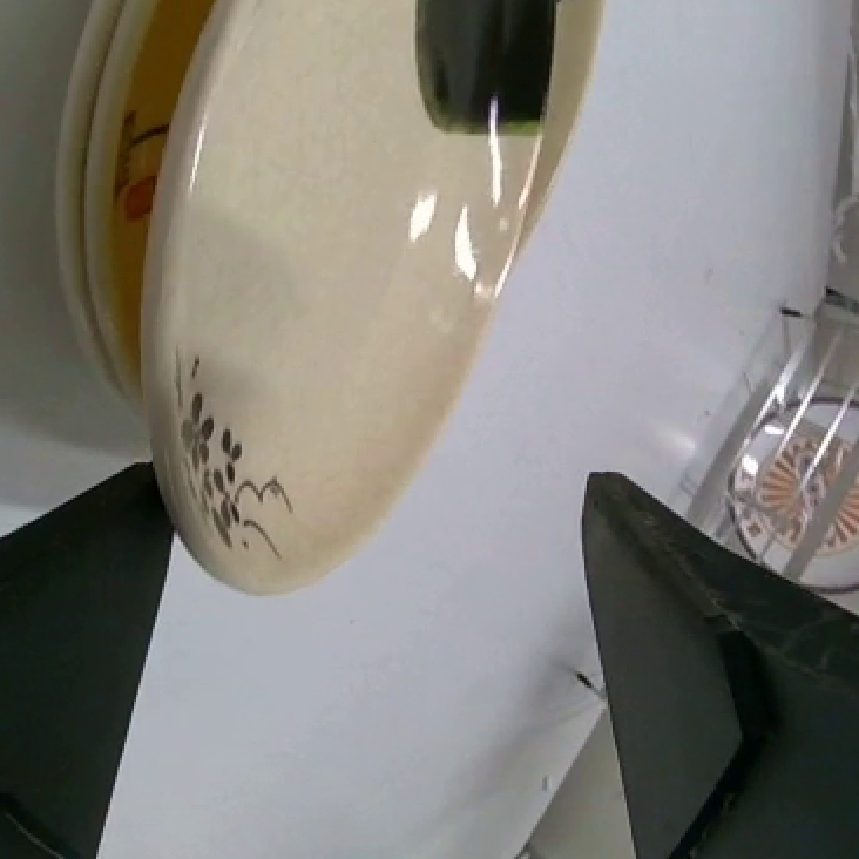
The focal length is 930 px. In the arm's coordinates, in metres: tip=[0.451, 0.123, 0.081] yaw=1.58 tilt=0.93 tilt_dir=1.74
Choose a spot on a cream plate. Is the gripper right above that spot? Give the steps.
Cream plate: at (355, 151)
Where the gripper would land: (236, 403)
Offset right in the picture ≈ 0.043 m
Offset up in the picture ≈ 0.028 m
Picture right, in the arm's axes = (cos(yaw), sin(yaw)) = (cos(1.58), sin(1.58)) = (-0.009, 1.000)
Picture up, in the arm's axes = (-sin(yaw), cos(yaw)) = (-1.000, -0.009)
Move = offset right * picture right + offset up * picture up = 0.043 * (-0.009, 1.000) + 0.028 * (-1.000, -0.009) = (-0.028, 0.043) m
Goal = tip + move = (0.451, 0.123) + (-0.028, 0.043) = (0.423, 0.166) m
Distance to move = sqrt((-0.028)^2 + 0.043^2) = 0.051 m
Lined up (within 0.02 m)? 0.051 >= 0.02, so no
